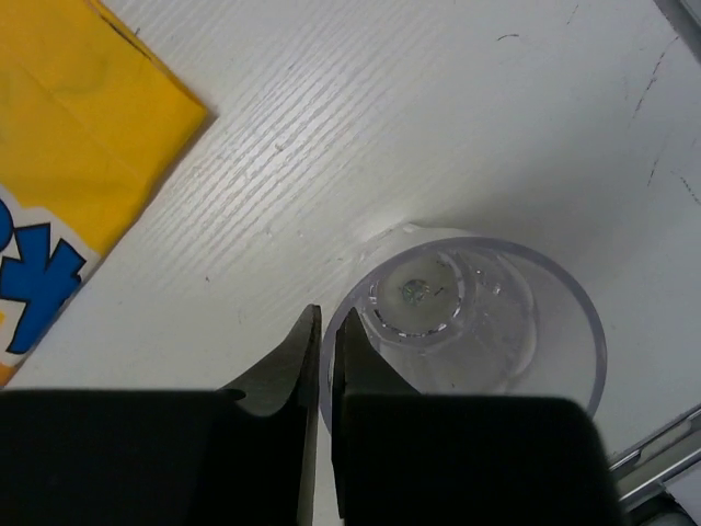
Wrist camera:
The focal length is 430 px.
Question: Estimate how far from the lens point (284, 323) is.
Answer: 21.8 cm

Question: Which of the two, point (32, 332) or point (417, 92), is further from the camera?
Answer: point (32, 332)

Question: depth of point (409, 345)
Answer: 21.4 cm

